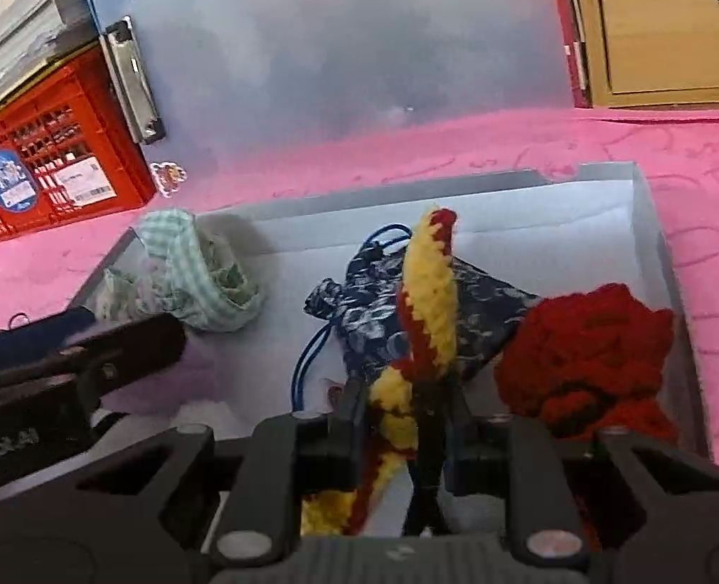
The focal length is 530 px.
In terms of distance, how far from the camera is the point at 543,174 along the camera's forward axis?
23.1 centimetres

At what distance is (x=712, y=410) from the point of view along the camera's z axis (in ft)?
0.496

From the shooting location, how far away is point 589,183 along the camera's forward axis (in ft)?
0.730

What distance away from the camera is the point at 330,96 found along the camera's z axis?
0.350 metres

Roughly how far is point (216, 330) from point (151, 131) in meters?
0.210

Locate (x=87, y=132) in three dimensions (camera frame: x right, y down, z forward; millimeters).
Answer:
(-236, -132, 397)

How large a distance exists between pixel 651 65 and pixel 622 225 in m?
0.150

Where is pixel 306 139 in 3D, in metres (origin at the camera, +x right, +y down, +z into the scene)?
(-0.040, -0.110, 0.371)

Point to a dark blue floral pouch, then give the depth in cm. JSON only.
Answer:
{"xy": [368, 315], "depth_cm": 17.6}

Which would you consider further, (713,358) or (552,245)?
(552,245)

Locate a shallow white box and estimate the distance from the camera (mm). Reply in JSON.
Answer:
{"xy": [643, 211], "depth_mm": 201}

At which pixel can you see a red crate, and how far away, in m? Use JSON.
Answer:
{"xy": [30, 168], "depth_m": 0.447}

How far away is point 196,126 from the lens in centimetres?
37.0

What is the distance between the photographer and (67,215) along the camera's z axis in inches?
18.87

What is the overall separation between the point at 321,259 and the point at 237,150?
159 millimetres

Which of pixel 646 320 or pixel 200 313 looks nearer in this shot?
pixel 646 320

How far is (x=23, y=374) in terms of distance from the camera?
12.4 centimetres

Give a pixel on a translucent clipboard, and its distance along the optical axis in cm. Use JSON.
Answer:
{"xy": [321, 11], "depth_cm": 31.5}

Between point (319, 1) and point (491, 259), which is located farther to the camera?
point (319, 1)

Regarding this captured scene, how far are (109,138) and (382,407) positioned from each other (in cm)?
37.8

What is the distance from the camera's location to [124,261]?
312 mm
